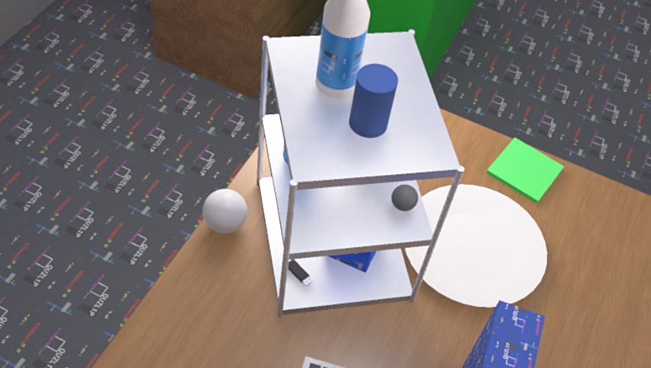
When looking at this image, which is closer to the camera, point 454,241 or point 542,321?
point 542,321

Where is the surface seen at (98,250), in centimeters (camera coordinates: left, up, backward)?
(63.2, -18.6, -217.0)

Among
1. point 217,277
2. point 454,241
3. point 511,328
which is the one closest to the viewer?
point 511,328

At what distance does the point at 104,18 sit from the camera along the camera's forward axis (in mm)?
2751

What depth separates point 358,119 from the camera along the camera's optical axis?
938 millimetres

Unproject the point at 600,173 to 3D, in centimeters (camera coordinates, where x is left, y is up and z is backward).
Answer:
(-89.7, 3.4, -252.8)

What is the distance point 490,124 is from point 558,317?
1.484 metres

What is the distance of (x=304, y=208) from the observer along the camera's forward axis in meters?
1.071

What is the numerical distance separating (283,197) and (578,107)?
6.238 ft

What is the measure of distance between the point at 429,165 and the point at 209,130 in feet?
5.334

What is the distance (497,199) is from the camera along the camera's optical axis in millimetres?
1314

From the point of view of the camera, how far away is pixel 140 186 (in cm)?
231.8

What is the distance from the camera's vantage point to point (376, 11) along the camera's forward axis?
90.53 inches

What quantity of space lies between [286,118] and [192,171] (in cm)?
145.5

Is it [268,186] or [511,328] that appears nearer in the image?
[511,328]

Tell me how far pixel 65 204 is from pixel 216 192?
1201 mm

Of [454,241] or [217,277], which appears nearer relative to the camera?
[217,277]

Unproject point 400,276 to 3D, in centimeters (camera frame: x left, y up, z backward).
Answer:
(-11.7, -14.3, -120.2)

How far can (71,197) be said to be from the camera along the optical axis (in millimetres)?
2272

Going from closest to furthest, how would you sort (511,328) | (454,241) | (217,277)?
(511,328)
(217,277)
(454,241)

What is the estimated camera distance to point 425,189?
133.1 cm

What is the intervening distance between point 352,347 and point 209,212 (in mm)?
299

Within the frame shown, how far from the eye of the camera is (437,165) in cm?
94.0
